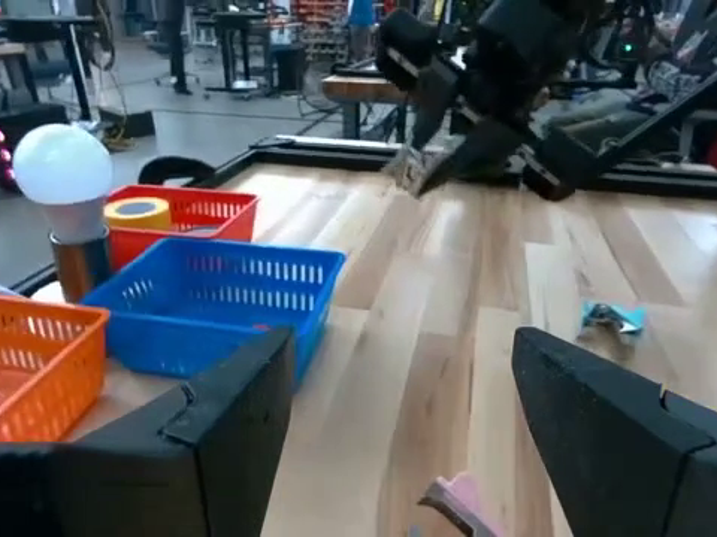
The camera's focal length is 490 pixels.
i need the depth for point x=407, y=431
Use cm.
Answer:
29.6 centimeters
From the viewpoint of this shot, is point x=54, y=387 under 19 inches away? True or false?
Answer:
True
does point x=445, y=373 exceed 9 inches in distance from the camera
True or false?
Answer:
True
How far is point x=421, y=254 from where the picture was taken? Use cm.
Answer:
51.1 centimeters
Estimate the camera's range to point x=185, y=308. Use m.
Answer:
0.408 meters
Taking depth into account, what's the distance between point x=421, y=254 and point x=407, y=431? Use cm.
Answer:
24.7 centimeters
